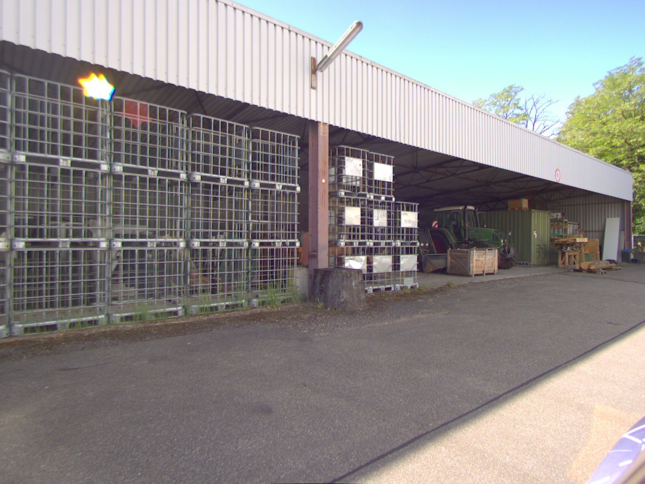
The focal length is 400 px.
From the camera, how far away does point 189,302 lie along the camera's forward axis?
747 cm

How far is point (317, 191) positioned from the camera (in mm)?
8976

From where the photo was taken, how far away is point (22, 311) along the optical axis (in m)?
6.40

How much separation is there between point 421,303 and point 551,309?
2.59 metres

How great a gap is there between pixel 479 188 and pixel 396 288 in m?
21.0

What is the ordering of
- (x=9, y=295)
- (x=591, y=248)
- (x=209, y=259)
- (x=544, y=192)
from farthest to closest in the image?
(x=544, y=192) → (x=591, y=248) → (x=209, y=259) → (x=9, y=295)

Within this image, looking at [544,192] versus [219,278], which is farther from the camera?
[544,192]

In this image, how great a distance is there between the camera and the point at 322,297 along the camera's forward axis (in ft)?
27.1

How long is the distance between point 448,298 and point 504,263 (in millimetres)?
10913

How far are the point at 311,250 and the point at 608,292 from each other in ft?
26.4

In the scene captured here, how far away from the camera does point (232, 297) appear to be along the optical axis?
309 inches

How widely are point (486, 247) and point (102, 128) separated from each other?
13.3 m

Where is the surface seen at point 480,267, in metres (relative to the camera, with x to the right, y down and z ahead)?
(5.87, 0.90, 15.03)

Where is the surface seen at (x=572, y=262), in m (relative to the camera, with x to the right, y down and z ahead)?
(13.28, 1.05, 21.57)

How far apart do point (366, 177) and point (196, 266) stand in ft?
17.7

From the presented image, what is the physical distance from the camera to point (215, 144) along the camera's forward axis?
8.30m

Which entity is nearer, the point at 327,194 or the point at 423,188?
the point at 327,194

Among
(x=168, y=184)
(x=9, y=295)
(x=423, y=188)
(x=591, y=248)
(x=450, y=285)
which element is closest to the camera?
(x=9, y=295)

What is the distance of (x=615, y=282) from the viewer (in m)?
13.3

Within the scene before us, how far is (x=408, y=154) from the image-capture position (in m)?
18.7

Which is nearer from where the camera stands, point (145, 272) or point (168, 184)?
point (145, 272)

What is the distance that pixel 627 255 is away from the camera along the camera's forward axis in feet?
84.7

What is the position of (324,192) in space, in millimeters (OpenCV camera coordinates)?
(48, -1056, 8968)
